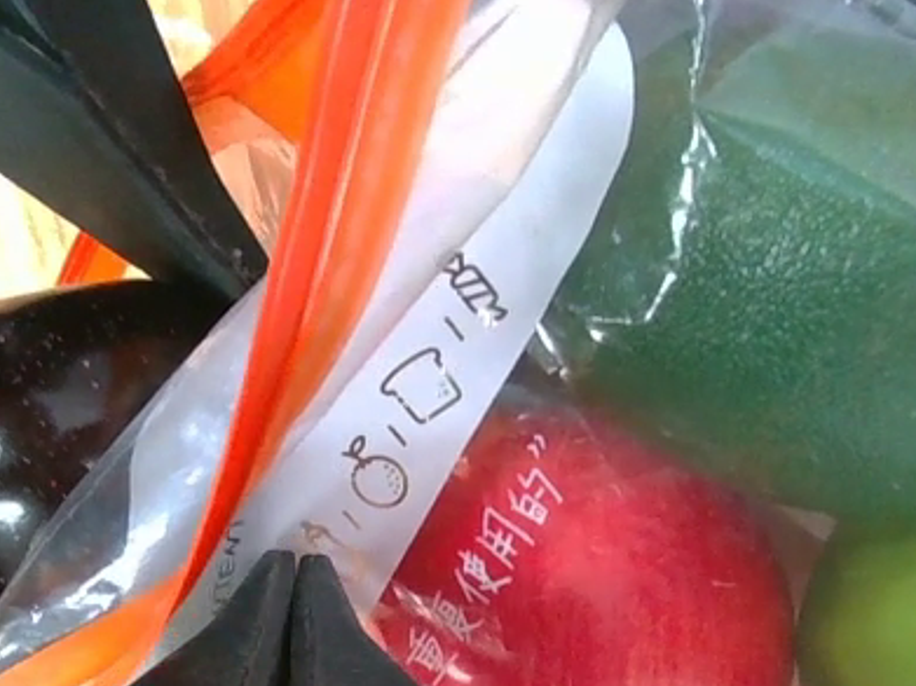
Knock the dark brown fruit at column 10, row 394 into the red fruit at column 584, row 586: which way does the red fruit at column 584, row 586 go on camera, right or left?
right
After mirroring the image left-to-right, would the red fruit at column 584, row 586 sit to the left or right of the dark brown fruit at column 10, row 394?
left
